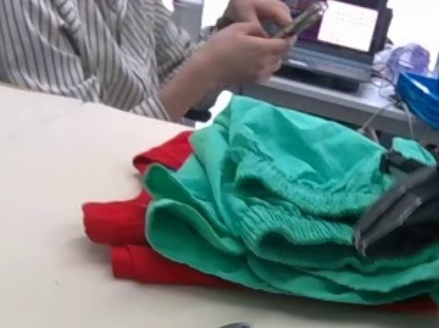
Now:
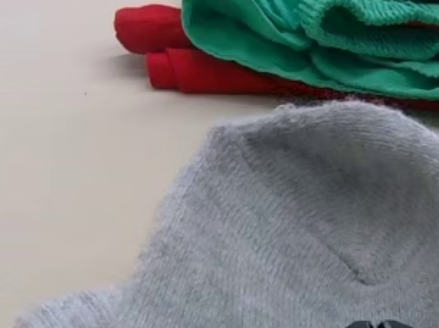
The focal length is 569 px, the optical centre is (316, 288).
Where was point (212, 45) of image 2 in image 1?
[167, 248]
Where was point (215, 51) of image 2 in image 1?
[170, 254]
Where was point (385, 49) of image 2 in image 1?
[306, 261]
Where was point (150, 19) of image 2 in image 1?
[115, 219]
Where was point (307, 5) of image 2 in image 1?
[247, 226]
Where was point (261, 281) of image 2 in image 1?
out of view
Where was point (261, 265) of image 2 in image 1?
out of view
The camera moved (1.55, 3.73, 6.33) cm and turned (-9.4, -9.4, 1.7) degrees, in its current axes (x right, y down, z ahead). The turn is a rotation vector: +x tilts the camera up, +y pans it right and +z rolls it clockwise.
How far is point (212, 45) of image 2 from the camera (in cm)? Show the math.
In image 1: (167, 248)
Lens distortion: small
Corrected for the turn = (167, 248) rotated by (9.4, 9.4, -1.7) degrees = (259, 158)
Parallax in y = 158 - 45 = 113 px
Pixels from centre = 158 - 288 = -130 px
Depth = (focal length * move down - pixels from centre * move ahead) / parallax = (569 * 3.73 - (-130) * 6.33) / 113 = (2122.37 - (-822.9)) / 113 = 2945.27 / 113 = 26.1 cm
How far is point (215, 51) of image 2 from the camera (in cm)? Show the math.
In image 1: (170, 254)
Lens distortion: small
Corrected for the turn = (170, 254) rotated by (9.4, 9.4, -1.7) degrees = (262, 164)
Parallax in y = 164 - 51 = 113 px
Pixels from centre = 164 - 288 = -124 px
Depth = (focal length * move down - pixels from centre * move ahead) / parallax = (569 * 3.73 - (-124) * 6.33) / 113 = (2122.37 - (-784.92)) / 113 = 2907.29 / 113 = 25.7 cm
